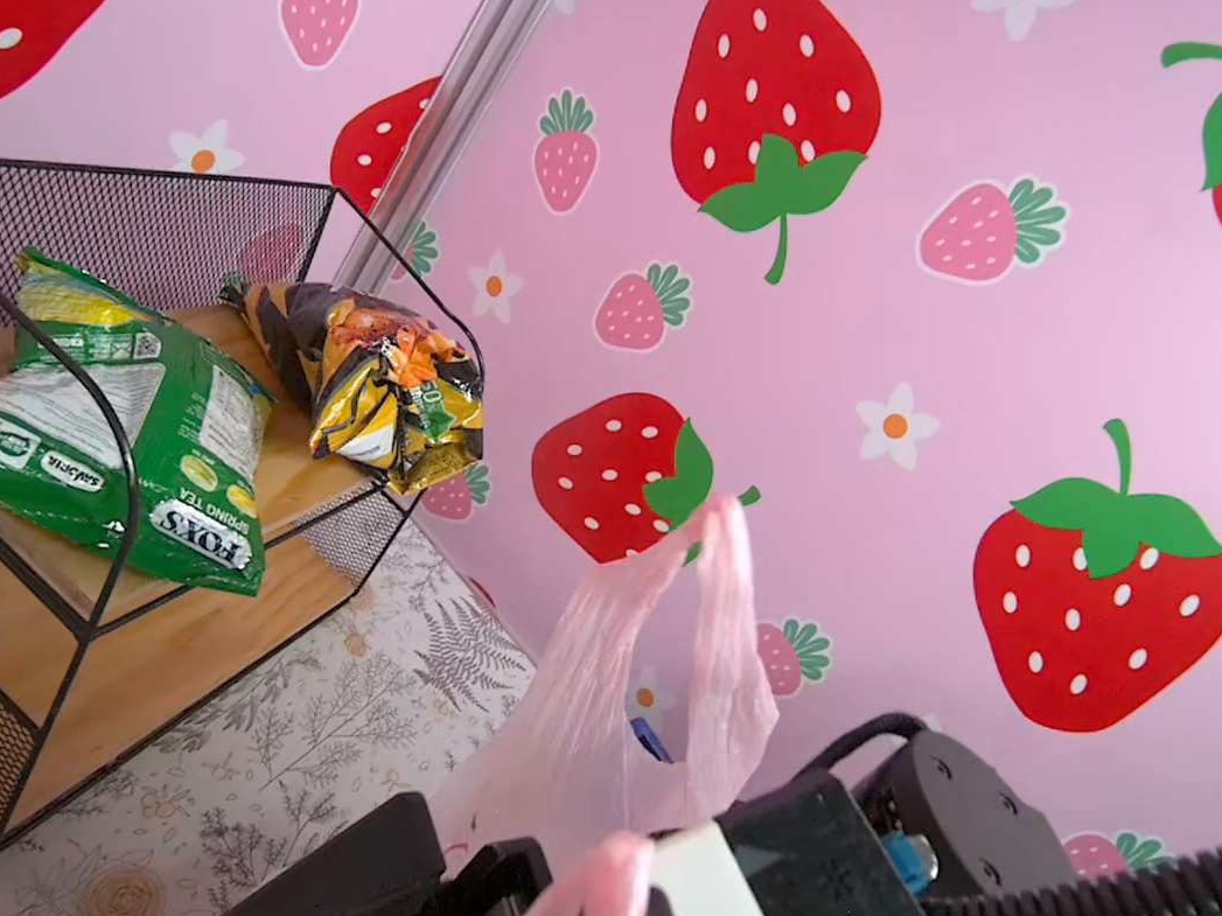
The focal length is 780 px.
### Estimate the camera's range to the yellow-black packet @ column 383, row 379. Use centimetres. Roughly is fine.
43

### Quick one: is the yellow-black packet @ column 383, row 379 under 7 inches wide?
yes

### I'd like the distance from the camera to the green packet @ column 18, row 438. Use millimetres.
304

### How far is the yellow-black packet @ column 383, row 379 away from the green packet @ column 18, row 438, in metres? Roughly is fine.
0.17

